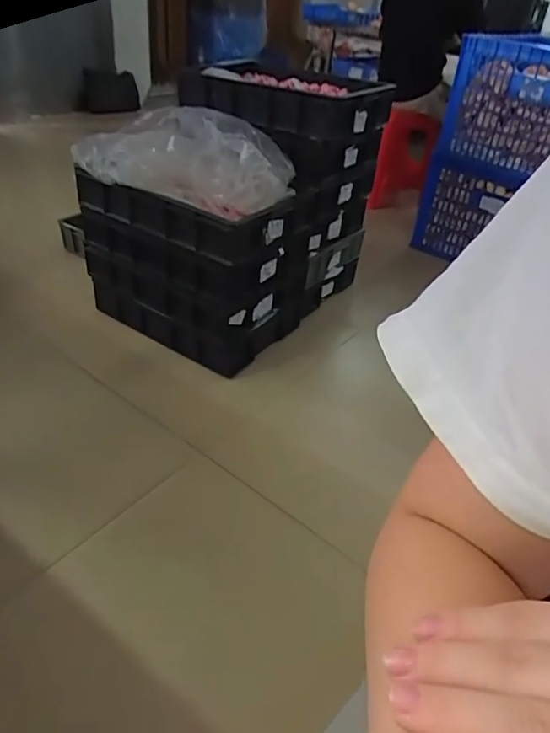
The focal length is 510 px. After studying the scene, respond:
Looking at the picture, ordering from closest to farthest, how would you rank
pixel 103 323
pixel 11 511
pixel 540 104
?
pixel 11 511 < pixel 103 323 < pixel 540 104

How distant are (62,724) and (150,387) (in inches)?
33.82

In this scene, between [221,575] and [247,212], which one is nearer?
[221,575]

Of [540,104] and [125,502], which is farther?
[540,104]

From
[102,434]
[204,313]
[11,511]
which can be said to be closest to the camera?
[11,511]

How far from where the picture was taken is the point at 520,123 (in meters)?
1.970

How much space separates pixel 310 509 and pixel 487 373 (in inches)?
42.05

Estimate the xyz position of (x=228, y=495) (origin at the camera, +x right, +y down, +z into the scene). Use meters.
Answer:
(-0.098, 0.270, 1.055)

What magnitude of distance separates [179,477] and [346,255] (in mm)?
1123

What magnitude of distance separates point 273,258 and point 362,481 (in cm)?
65.1

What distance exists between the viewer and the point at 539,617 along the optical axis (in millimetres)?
166

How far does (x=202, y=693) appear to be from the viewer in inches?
30.21

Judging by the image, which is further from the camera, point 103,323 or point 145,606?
point 103,323

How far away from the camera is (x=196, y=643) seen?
791 millimetres

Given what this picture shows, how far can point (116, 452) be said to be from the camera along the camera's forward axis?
3.923 ft

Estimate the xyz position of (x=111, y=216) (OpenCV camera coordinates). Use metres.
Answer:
(-0.441, -0.407, 1.366)

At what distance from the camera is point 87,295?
159.1cm

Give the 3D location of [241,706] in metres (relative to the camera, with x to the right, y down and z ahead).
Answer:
(-0.051, 0.516, 0.766)

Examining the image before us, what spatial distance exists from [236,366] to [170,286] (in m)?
0.312

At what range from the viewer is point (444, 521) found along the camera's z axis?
25.0cm

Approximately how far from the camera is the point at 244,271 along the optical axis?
1.310 meters

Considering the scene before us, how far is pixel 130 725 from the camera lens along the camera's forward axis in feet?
2.415

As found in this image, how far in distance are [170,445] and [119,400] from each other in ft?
0.716
